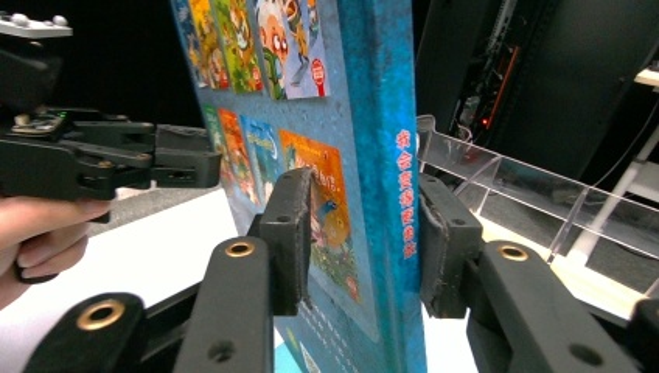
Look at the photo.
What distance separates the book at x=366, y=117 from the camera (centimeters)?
About 7.1 centimeters.
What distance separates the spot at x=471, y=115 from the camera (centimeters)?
About 175.4 centimeters.
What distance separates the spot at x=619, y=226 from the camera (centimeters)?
About 29.5 centimeters.
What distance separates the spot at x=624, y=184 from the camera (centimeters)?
About 142.6 centimeters.
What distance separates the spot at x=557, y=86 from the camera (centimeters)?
About 148.7 centimeters.
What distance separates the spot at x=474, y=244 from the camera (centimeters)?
About 7.6 centimeters.
